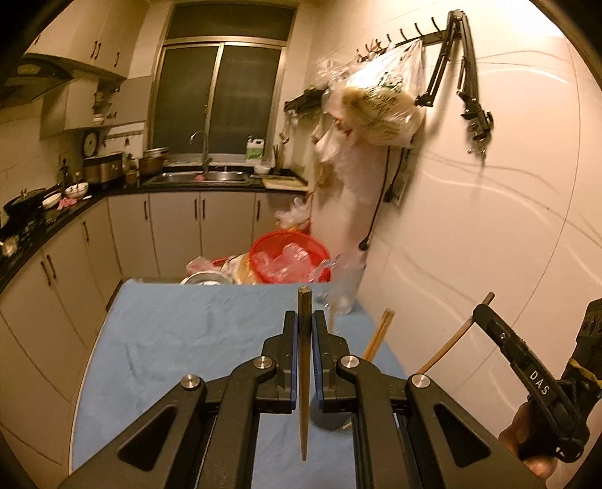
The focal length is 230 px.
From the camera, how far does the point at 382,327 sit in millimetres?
331

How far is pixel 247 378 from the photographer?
0.070m

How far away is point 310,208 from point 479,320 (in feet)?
4.350

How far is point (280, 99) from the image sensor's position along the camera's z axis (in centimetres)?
161.0

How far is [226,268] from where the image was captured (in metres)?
0.969

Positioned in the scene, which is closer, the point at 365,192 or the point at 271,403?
the point at 271,403

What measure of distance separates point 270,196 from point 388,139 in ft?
3.392

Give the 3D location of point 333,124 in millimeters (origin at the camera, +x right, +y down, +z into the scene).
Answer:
(149, -593, 895)

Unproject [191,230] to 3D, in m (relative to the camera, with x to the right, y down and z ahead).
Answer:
(-0.746, -0.192, 1.456)

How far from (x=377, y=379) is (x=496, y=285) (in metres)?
0.460

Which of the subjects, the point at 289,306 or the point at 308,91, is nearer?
the point at 289,306

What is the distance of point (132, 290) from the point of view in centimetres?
52.4

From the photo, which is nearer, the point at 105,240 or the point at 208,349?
the point at 208,349

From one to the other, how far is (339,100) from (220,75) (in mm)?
1657

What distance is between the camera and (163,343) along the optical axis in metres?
0.414

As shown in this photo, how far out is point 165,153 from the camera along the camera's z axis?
1.466 meters

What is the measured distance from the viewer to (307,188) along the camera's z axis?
1462mm

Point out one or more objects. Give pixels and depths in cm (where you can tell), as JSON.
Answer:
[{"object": "red basket", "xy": [290, 256], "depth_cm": 90.7}, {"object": "wall", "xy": [470, 226], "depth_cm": 40.6}, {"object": "wooden chopstick", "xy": [303, 376]}, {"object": "blue cloth", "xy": [181, 339], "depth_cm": 43.9}, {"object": "counter", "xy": [57, 223]}, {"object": "dark grey holder cup", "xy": [328, 416]}]
